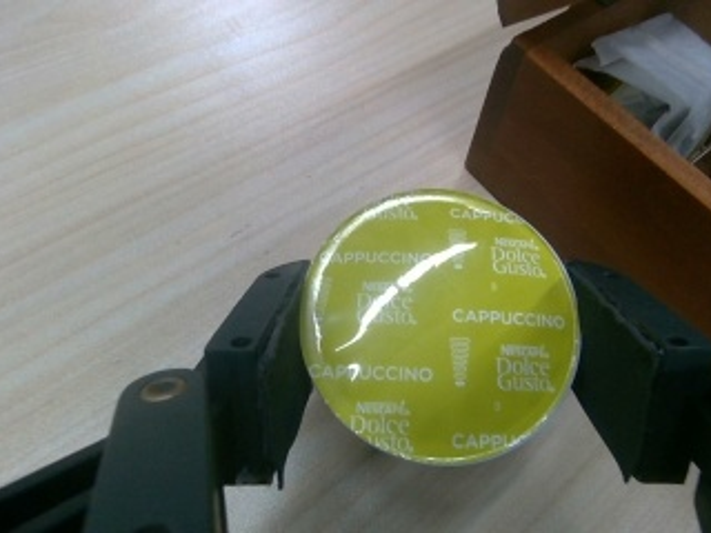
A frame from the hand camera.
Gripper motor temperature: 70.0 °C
Work out which of the box wall seen at (x=632, y=209) and pixel (x=614, y=400) is closer to the camera. Between the box wall seen at (x=632, y=209) and pixel (x=614, y=400), the one that comes first in depth is pixel (x=614, y=400).
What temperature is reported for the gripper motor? 70.0 °C
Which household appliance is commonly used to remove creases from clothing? An iron
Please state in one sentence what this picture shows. A black robotic gripper holds a round, yellow-green Nescafé Dolce Gusto cappuccino capsule above a light wood-grain surface.
How far away does the capsule seen at (x=438, y=323) sit from the point where this was shot (mm)? From the lens, the capsule seen at (x=438, y=323) is about 77 mm away.
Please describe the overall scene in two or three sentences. A shiny yellow-green coffee capsule with white lettering is positioned between two black gripper fingers. Beneath it is a pale surface with a wood-grain pattern. At the upper right stands an open brown wooden box containing whitish, translucent packets or wrappings.
